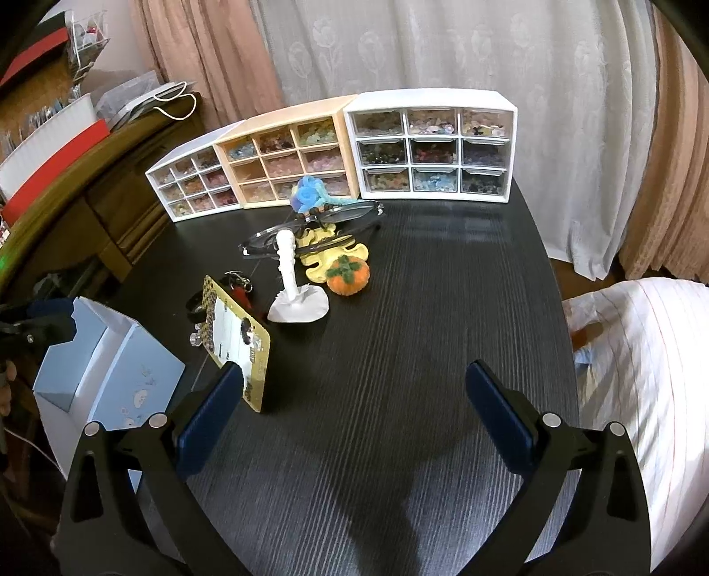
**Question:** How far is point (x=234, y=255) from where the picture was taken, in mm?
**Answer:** 307 millimetres.

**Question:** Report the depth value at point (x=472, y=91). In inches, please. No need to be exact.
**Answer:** 10 inches.

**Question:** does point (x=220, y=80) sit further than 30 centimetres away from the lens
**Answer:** Yes.

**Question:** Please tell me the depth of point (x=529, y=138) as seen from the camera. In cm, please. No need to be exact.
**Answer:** 61 centimetres.

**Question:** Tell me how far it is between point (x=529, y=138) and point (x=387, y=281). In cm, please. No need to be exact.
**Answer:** 76 centimetres.

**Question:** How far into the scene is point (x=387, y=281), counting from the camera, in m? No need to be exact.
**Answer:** 0.24 metres.

